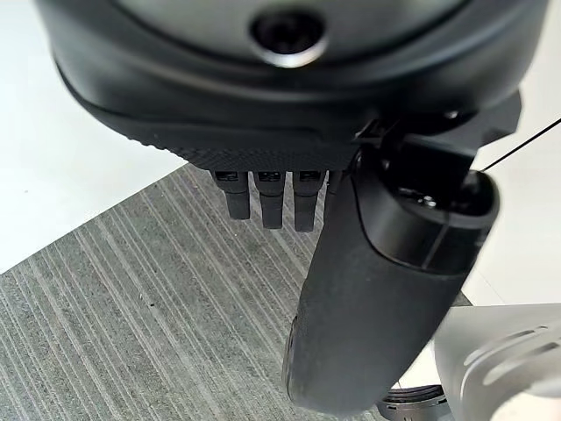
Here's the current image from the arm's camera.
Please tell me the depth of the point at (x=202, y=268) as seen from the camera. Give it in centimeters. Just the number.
61.1

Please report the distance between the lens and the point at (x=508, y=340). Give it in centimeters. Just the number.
9.8

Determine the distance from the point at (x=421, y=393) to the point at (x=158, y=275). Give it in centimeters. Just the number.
54.7

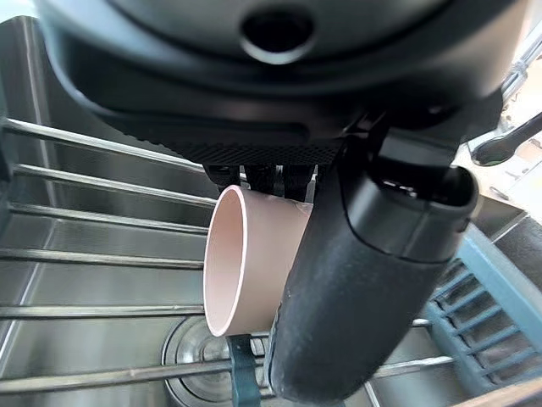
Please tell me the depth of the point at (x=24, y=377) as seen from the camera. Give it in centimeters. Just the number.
13.4

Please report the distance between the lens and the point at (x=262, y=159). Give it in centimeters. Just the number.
9.4

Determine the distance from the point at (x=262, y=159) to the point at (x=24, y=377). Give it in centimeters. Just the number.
17.5

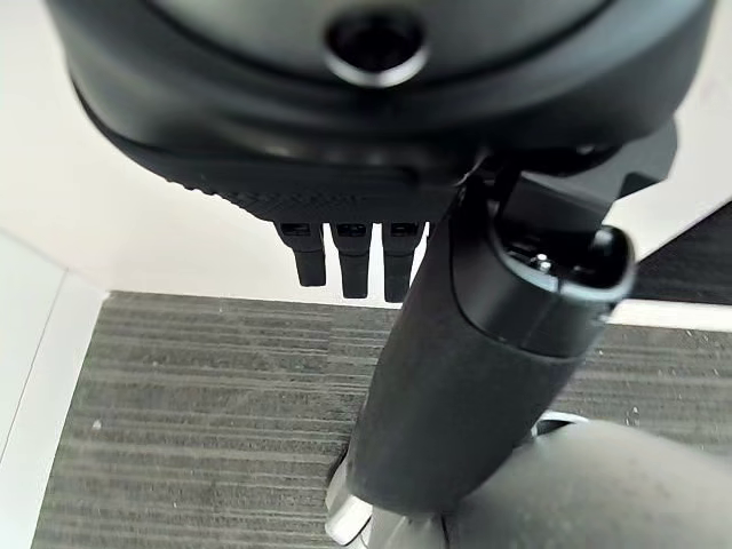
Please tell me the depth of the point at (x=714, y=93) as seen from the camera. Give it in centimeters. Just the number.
21.3

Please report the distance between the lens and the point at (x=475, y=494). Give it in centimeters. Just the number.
9.8

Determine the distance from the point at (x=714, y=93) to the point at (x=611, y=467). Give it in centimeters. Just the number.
25.5

